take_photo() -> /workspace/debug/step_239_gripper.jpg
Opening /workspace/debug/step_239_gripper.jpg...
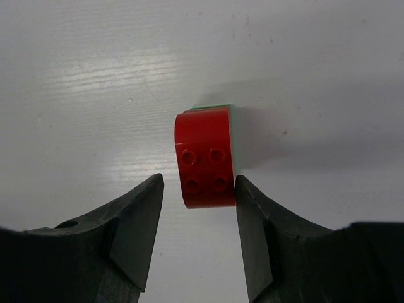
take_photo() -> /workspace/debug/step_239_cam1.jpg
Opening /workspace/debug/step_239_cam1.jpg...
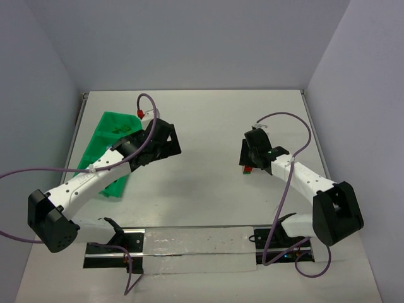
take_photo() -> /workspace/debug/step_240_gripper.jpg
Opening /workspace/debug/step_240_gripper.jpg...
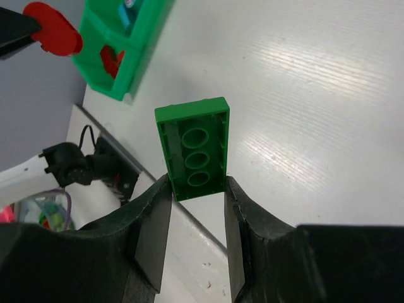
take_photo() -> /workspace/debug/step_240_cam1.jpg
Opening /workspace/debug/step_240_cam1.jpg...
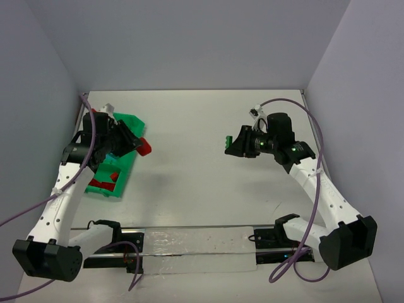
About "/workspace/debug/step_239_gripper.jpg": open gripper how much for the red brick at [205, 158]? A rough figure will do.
3 centimetres
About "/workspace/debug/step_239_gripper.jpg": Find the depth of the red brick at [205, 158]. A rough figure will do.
14 centimetres
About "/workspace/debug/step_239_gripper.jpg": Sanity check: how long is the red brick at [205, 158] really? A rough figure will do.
6 centimetres
